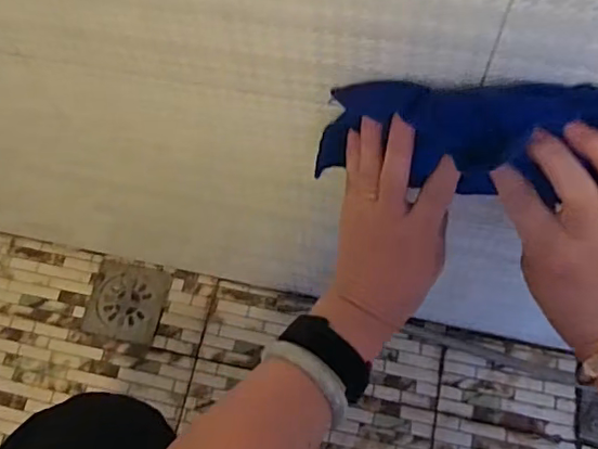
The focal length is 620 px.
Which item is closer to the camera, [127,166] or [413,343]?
[413,343]

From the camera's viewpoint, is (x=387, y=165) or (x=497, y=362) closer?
(x=387, y=165)

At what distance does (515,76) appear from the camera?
0.32 m

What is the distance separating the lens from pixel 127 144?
2.809 feet

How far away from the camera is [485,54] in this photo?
315 millimetres

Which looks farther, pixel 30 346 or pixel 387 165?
pixel 30 346

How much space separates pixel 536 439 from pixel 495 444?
0.05m

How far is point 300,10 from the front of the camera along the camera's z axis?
0.31 meters

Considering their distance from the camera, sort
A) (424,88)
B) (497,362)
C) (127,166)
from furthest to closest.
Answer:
(127,166) > (497,362) > (424,88)

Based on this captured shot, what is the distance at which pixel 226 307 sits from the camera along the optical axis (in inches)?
31.15

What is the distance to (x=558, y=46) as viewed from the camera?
29.7 cm

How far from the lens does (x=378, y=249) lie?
1.338 feet

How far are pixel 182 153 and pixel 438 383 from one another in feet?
1.45

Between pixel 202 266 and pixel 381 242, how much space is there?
1.465 feet

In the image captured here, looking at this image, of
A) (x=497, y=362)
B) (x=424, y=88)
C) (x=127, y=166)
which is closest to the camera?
(x=424, y=88)

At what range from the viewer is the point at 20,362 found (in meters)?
0.78

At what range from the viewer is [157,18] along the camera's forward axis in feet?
1.14

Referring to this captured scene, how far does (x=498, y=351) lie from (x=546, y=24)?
53.2 cm

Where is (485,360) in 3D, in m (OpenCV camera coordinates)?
(0.222, 0.162, 0.741)

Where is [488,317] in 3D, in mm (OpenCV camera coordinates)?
(228, 112, 752)

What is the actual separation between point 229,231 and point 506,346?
0.37 metres

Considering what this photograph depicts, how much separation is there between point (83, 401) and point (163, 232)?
0.40m

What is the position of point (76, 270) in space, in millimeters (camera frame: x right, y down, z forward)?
(-301, 62, 825)
